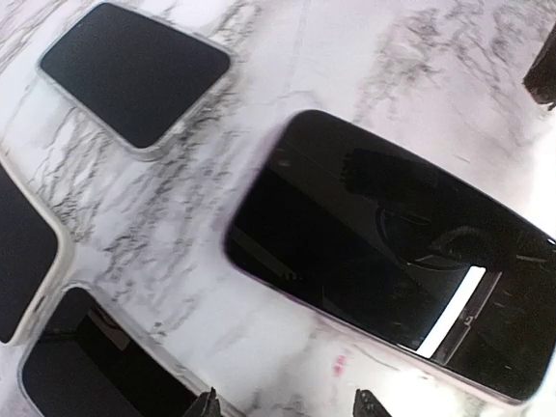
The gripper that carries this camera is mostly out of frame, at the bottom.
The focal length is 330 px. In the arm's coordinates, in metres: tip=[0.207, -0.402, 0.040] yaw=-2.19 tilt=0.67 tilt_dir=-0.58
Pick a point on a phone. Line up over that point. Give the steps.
Phone: pixel (140, 72)
Spot straight below the gripper: (289, 387)
Offset right in the picture ≈ -0.079 m
Offset up in the picture ≈ 0.155 m
Picture right, in the arm's axes = (cos(yaw), sin(yaw)) = (cos(-2.19), sin(-2.19)) = (-0.580, -0.814)
Picture up, in the arm's axes = (-sin(yaw), cos(yaw)) = (0.814, -0.580)
Move = offset right × picture right + offset up × picture up = -0.079 × (-0.580, -0.814) + 0.155 × (0.814, -0.580) = (0.172, -0.026) m
Goal = tip + move = (0.207, -0.402) + (0.172, -0.026) = (0.379, -0.428) m
Length of the move = √(0.172² + (-0.026)²) = 0.174 m
Lined up to begin with (within 0.02 m)? 0.174 ≥ 0.02, so no
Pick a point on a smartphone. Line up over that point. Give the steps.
Smartphone: pixel (357, 229)
Spot straight below the gripper: (289, 387)
Offset right in the picture ≈ 0.026 m
Offset up in the picture ≈ 0.060 m
Picture right, in the arm's axes = (cos(yaw), sin(yaw)) = (cos(-2.19), sin(-2.19)) = (-0.580, -0.814)
Picture up, in the arm's axes = (-sin(yaw), cos(yaw)) = (0.814, -0.580)
Move = offset right × picture right + offset up × picture up = 0.026 × (-0.580, -0.814) + 0.060 × (0.814, -0.580) = (0.034, -0.056) m
Goal = tip + move = (0.207, -0.402) + (0.034, -0.056) = (0.241, -0.458) m
Length of the move = √(0.034² + (-0.056)²) = 0.066 m
Lined up to begin with (within 0.02 m)? 0.066 ≥ 0.02, so no
